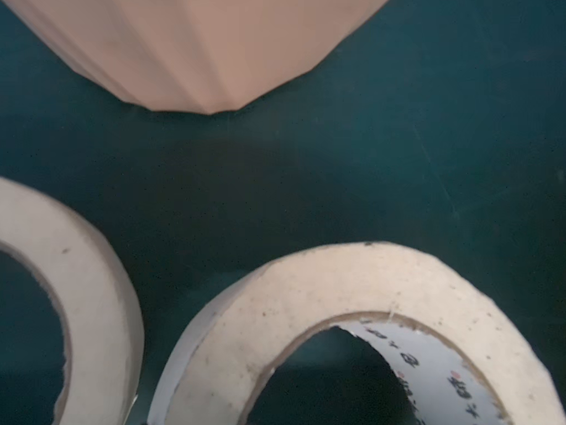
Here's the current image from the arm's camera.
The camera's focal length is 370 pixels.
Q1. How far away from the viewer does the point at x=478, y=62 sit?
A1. 18.2 centimeters.

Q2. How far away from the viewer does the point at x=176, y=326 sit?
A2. 14.2 centimeters.

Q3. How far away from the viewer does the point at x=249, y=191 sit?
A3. 15.3 centimeters.

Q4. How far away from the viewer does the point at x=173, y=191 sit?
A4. 14.6 centimeters.

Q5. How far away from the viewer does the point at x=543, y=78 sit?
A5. 18.8 centimeters.

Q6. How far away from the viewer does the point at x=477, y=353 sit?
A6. 11.6 centimeters.

